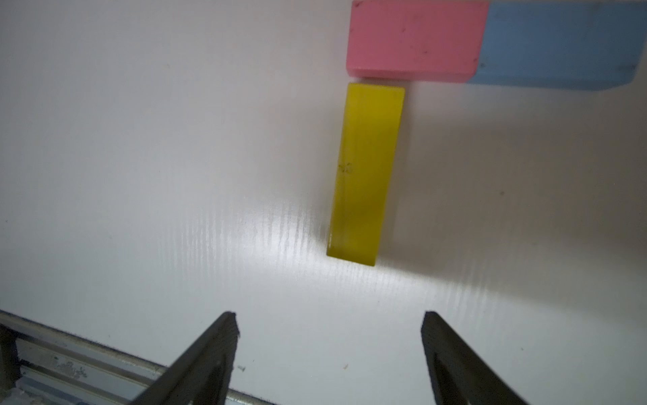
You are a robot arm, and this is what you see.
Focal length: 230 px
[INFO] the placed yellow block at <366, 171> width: 0.029 metres
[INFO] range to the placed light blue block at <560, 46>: 0.099 metres
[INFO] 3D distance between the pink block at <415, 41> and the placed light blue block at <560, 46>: 0.061 metres
